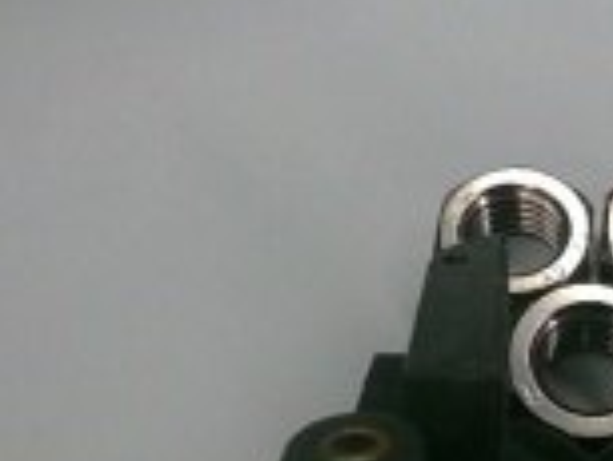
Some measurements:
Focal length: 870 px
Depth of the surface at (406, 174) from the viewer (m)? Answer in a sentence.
It's roughly 0.138 m from the lens.
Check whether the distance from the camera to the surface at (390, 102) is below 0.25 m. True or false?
True
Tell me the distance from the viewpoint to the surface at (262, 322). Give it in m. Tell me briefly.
Maybe 0.129 m.
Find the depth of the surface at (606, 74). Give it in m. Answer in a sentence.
It's about 0.141 m away.
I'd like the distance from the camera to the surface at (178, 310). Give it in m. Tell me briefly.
0.134 m or so.
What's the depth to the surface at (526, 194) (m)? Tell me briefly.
Roughly 0.105 m from the viewpoint.
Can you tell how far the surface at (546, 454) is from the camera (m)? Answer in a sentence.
It's about 0.096 m away.
